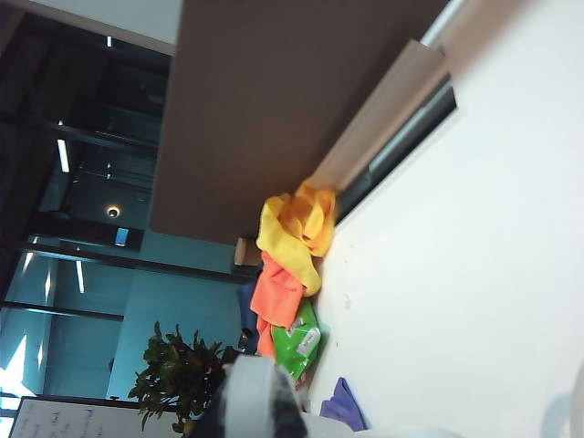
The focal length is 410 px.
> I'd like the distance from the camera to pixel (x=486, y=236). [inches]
16.9 in.
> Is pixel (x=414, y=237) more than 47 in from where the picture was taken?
No.
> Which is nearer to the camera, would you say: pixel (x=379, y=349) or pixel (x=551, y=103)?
Pixel (x=551, y=103).
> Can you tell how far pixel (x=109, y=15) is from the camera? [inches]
73.3 in.
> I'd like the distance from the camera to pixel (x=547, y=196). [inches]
14.6 in.
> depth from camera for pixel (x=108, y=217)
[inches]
178.2 in.
